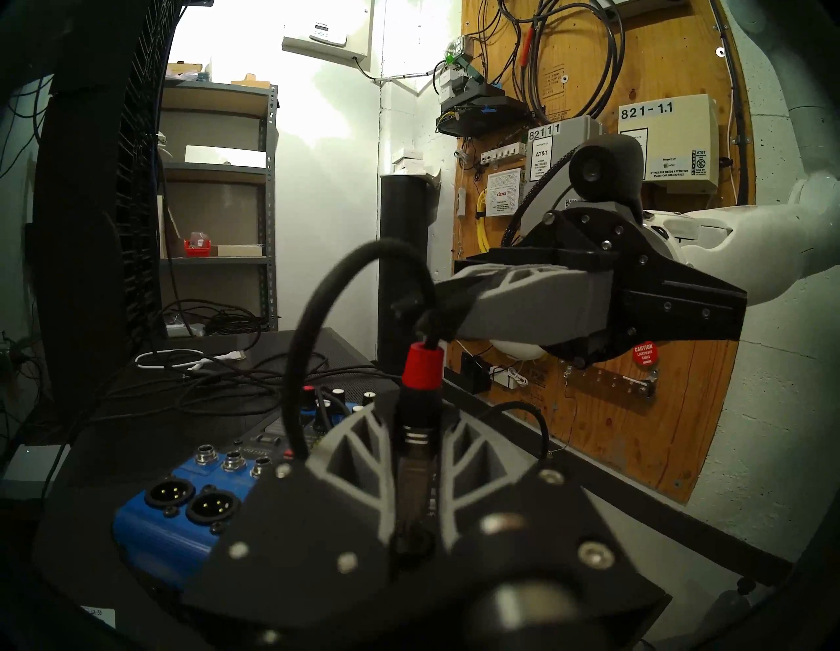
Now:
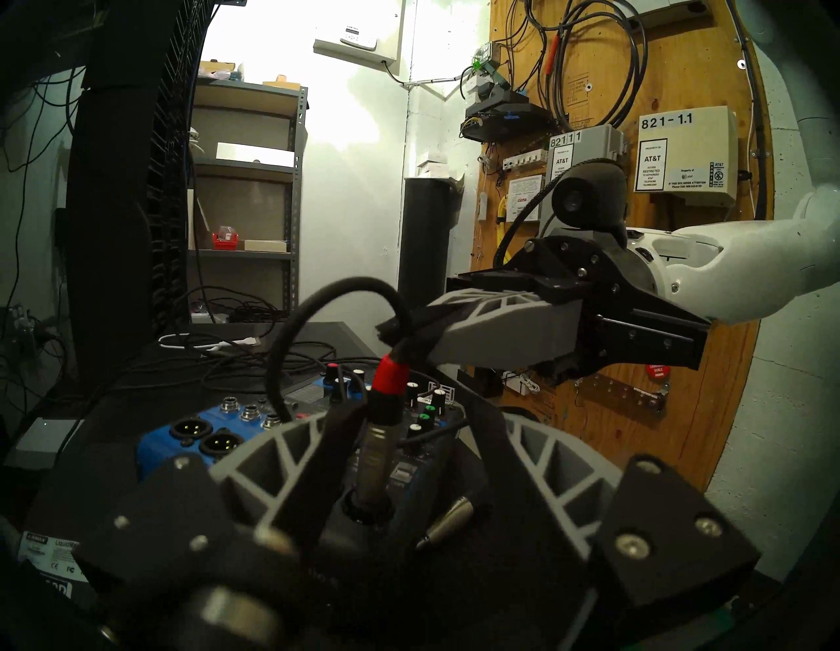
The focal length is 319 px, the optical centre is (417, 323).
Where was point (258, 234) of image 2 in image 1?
[231, 239]
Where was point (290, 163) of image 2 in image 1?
[262, 164]
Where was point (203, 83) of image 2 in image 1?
[170, 85]
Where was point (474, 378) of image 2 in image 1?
[461, 374]
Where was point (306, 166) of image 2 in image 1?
[278, 166]
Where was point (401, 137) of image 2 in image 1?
[374, 134]
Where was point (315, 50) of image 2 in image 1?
[284, 48]
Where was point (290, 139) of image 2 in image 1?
[261, 140]
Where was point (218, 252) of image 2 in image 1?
[191, 260]
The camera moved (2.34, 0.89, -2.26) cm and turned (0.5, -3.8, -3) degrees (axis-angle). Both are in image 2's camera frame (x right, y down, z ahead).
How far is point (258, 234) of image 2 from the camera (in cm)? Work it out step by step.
In image 1: (231, 239)
Lens distortion: too large to triangulate
Depth ≈ 159.9 cm
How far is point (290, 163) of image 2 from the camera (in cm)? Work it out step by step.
In image 1: (262, 164)
Lens distortion: too large to triangulate
Depth ≈ 136.1 cm
